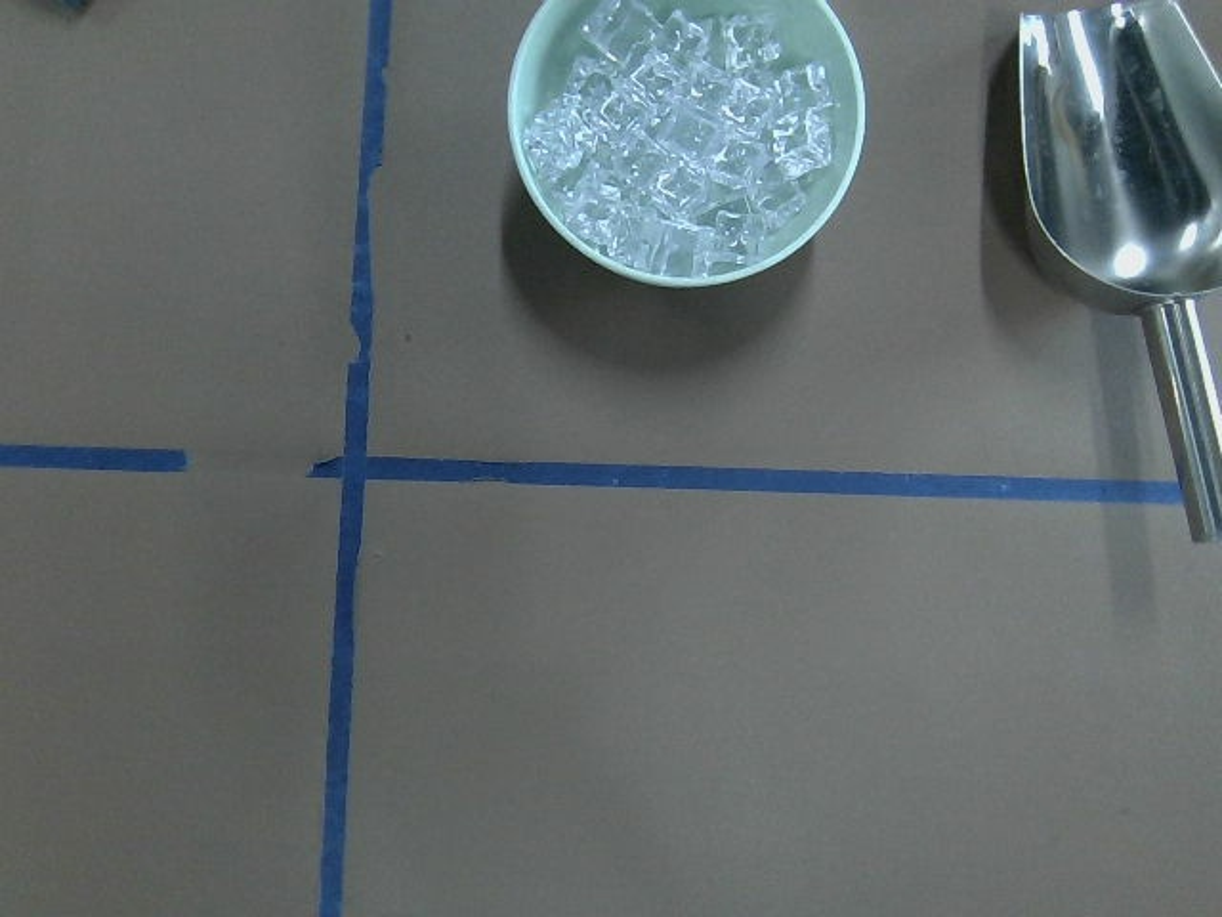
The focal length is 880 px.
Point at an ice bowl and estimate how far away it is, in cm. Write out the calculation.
Position in the image: (688, 136)
Edges: (510, 144), (862, 144)
Size in the image = 862 - 510 = 352 px
Physical size ≈ 13.3 cm
Distance from the camera = focal length * physical size / size in the image = 880 * 13.3 / 352 = 33.2 cm
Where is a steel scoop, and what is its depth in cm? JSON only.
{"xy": [1127, 153], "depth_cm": 37.3}
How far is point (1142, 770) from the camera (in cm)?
38.1
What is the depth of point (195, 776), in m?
0.374
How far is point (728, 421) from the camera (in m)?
0.385
